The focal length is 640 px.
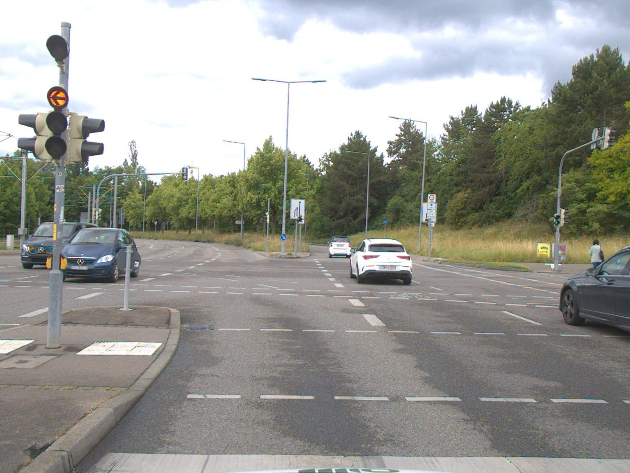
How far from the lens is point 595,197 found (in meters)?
49.3

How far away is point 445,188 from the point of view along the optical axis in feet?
261

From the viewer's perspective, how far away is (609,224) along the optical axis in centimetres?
4942

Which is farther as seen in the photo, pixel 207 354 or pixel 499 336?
pixel 499 336

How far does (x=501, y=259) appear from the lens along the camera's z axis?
40.0 metres

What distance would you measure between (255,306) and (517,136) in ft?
167

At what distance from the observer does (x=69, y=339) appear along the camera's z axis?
8.69 meters

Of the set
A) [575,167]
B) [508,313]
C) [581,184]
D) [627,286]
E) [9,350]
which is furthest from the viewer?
[575,167]

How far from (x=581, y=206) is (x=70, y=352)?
156 ft

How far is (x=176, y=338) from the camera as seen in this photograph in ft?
29.4

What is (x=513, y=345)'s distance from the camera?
29.5ft

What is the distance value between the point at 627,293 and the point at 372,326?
3.94 metres

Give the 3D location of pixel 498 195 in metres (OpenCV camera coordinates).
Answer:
(20.10, -4.26, 69.65)

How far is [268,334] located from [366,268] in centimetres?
1073

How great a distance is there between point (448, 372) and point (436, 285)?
542 inches

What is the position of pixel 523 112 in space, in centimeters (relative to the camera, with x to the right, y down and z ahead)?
(2249, -1264, 6829)

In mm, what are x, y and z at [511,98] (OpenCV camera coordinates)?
(21874, -14630, 70801)

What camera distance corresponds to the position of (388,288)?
743 inches

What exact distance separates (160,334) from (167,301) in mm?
4558

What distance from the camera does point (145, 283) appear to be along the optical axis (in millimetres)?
18863

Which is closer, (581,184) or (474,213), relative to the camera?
(581,184)

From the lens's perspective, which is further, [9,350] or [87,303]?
[87,303]

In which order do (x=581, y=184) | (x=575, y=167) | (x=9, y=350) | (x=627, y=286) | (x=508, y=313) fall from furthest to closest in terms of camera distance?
(x=575, y=167) → (x=581, y=184) → (x=508, y=313) → (x=627, y=286) → (x=9, y=350)
